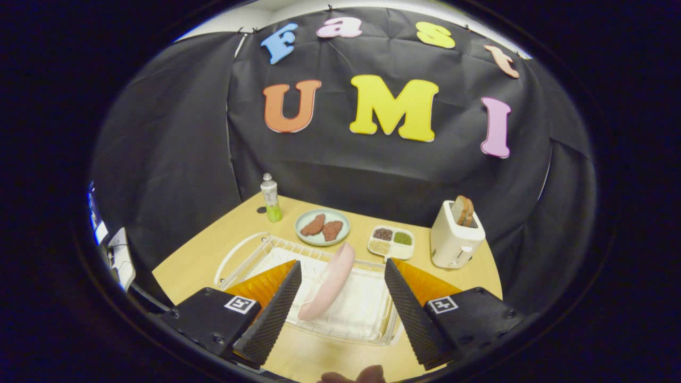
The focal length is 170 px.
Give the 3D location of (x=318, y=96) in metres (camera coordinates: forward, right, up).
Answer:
(0.629, -0.117, 0.505)

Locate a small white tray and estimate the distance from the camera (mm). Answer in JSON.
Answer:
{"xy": [391, 243], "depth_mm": 567}

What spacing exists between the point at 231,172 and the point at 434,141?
112.3cm

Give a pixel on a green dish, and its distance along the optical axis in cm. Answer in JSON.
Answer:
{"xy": [323, 227], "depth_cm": 63.0}

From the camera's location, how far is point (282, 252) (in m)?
0.482

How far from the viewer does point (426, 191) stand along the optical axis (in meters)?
0.704

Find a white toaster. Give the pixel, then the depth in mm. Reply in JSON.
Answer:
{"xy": [455, 240], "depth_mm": 387}

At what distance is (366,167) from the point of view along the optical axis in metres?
0.732

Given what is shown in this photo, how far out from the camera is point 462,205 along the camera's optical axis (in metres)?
0.437

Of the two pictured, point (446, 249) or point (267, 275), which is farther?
point (446, 249)

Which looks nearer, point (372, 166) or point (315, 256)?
point (315, 256)

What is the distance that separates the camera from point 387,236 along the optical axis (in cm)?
59.9

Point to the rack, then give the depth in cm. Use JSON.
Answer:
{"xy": [255, 255], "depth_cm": 41.0}

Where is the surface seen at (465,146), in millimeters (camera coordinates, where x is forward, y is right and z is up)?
(564, 507, 241)

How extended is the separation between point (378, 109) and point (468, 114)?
1.325 ft

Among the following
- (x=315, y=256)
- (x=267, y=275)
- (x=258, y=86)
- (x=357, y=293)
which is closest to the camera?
(x=267, y=275)

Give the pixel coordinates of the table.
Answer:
(202,255)

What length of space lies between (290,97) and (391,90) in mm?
463

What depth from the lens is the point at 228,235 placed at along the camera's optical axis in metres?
0.526

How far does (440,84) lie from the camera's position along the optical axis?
0.469m

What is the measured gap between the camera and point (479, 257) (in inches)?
19.15

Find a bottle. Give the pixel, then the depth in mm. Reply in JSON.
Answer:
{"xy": [271, 197], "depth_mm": 585}

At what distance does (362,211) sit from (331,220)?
0.209m
